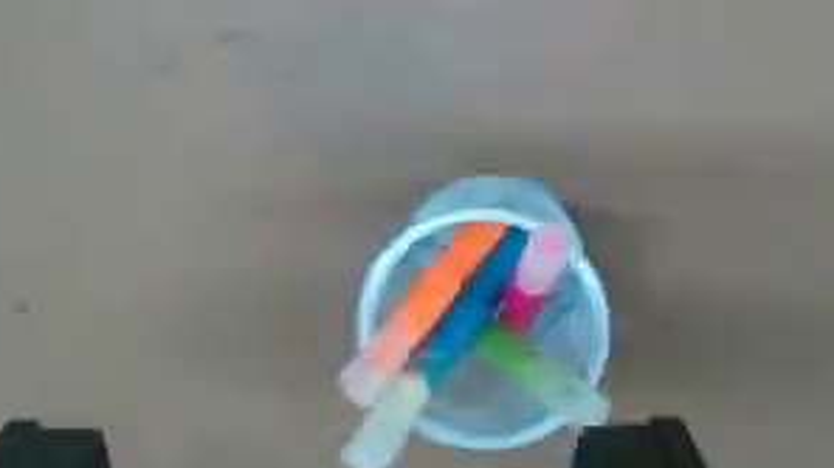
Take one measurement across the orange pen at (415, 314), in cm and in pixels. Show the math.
Actual span ≈ 8.2 cm
Endpoints: (349, 398), (488, 224)
Span in the image = √((488 − 349)² + (398 − 224)²) = 223 px
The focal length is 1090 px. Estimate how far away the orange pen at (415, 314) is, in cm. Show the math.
Distance = focal length × actual span / span in the image = 1090 × 8.2 / 223 = 40.1 cm
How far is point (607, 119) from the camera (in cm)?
47.5
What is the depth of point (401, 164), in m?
0.485
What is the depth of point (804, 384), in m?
0.478
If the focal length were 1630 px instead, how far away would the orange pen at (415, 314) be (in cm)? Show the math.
Distance = focal length × actual span / span in the image = 1630 × 8.2 / 223 = 59.9 cm
